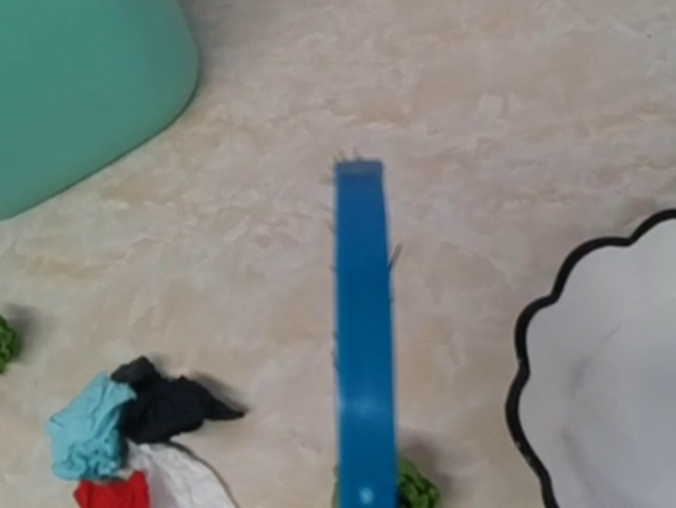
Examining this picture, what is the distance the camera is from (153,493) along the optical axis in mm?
314

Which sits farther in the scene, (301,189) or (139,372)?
(301,189)

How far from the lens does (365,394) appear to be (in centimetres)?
10.1

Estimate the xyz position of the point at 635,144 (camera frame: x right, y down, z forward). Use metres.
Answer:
(0.141, -0.051, 0.351)

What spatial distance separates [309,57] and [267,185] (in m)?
0.095

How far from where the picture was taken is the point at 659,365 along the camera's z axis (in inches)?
11.04

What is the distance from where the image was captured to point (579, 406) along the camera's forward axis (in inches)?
11.04

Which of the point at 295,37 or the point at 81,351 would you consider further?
the point at 295,37

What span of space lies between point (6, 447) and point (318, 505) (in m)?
0.156

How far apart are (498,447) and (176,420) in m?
0.128

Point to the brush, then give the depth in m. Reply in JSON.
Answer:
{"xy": [363, 363], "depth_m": 0.102}

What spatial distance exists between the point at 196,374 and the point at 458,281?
0.123 metres

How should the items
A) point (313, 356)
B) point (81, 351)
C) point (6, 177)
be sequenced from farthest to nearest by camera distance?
point (6, 177), point (81, 351), point (313, 356)

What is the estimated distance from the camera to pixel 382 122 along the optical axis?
400 millimetres

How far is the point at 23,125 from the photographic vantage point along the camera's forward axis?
1.257ft

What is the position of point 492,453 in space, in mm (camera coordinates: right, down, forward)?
(58, 76, 288)

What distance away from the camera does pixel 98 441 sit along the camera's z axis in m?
0.309

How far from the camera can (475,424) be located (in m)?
0.297
